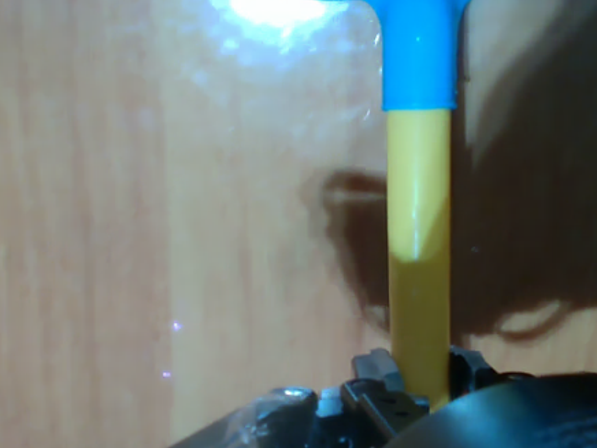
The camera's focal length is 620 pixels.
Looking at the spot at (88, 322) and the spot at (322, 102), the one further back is the spot at (88, 322).
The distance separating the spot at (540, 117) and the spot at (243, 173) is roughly 11.5 cm.
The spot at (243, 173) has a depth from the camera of 24.9 cm.
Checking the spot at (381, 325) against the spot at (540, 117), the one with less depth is the spot at (540, 117).
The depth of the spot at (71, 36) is 23.7 cm.
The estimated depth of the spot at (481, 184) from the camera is 23.9 cm.
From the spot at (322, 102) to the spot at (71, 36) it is 9.8 cm.
